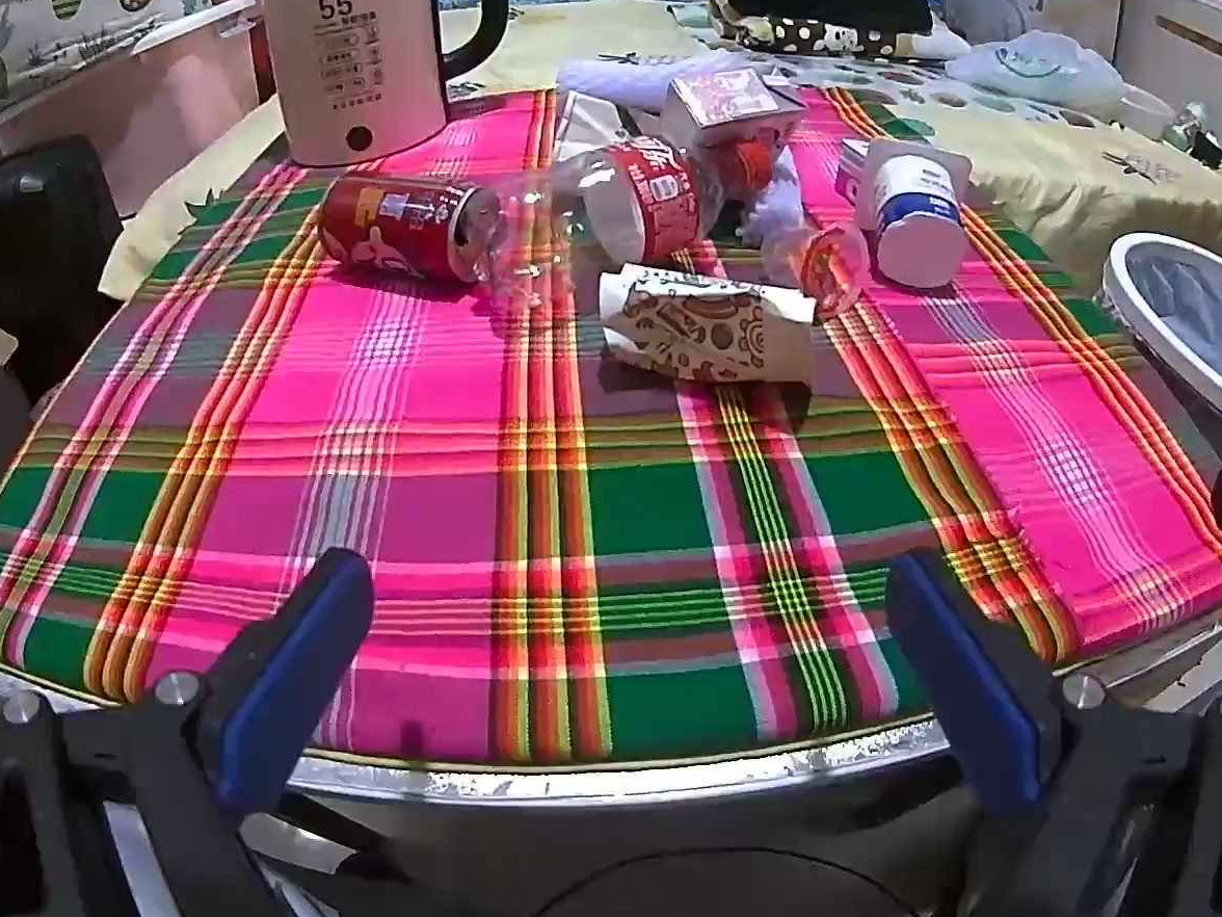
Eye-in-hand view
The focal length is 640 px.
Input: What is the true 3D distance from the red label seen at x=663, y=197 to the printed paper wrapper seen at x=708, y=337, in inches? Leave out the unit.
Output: 3.1
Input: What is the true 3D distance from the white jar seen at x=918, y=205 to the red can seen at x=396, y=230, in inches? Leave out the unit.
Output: 9.6
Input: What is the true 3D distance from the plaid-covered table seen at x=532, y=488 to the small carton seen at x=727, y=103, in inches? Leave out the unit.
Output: 8.4
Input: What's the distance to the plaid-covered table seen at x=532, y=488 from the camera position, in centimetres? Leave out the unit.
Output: 20.4
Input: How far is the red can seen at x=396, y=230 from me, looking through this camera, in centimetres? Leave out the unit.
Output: 27.6
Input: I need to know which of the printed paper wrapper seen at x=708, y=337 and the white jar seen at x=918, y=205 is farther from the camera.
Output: white jar
